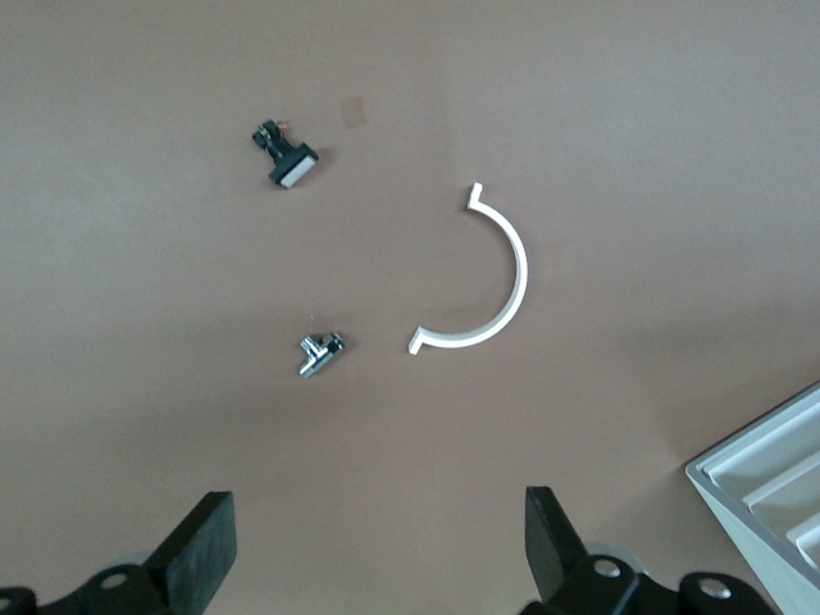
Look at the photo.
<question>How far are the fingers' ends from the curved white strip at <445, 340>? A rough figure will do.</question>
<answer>15 in</answer>
